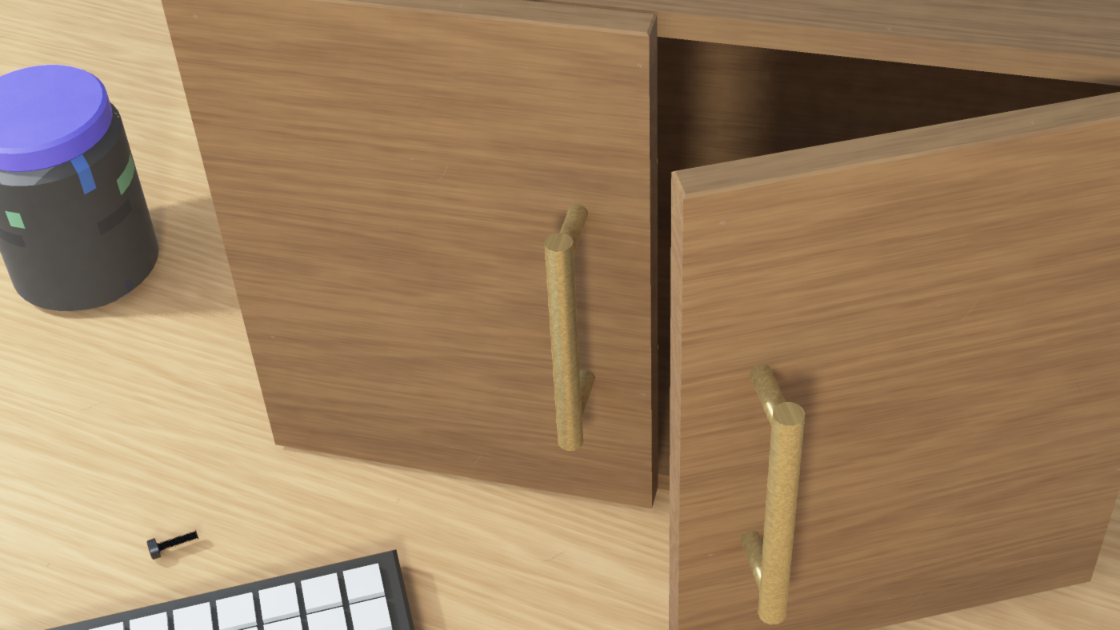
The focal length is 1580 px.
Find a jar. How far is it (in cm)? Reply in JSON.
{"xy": [69, 192], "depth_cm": 80.7}
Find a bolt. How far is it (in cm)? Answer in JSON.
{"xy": [168, 544], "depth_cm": 74.0}
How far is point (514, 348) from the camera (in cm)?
69.3
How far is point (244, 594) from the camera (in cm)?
70.4
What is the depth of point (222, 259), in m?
0.892
